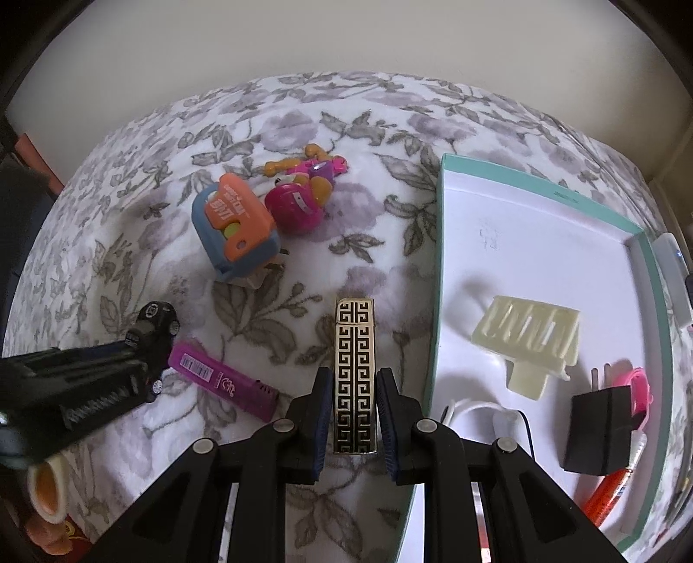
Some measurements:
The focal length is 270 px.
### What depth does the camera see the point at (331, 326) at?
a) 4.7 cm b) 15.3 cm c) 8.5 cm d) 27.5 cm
b

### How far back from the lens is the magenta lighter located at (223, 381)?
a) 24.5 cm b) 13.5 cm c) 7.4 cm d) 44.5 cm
b

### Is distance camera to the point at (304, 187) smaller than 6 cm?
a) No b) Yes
a

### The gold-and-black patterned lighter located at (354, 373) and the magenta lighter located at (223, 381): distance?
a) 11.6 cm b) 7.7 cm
b

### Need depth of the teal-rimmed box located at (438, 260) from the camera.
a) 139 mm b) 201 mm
a

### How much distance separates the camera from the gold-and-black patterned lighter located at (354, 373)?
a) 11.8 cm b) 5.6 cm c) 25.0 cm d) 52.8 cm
a

